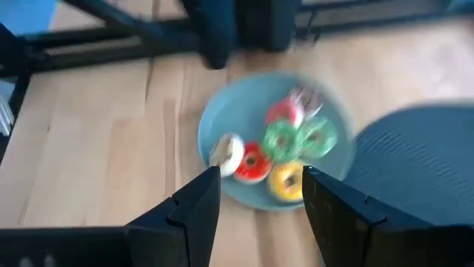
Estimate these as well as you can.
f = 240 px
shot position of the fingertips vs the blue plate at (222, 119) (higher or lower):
lower
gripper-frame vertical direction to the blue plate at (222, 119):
down
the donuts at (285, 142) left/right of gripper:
right
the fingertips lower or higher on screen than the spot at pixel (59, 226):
higher
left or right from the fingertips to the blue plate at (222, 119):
left
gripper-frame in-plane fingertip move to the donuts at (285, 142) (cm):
right: 4, down: 5
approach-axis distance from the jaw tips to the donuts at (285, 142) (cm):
15
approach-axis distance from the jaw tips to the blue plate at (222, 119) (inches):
8
